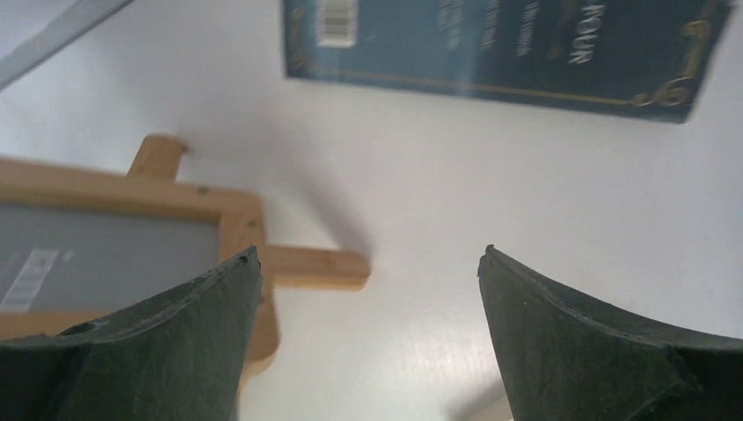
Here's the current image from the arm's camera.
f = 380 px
- the dark blue book approach depth from the gripper tips: 9 cm
- hand lateral shift for the dark blue book: right by 6 cm
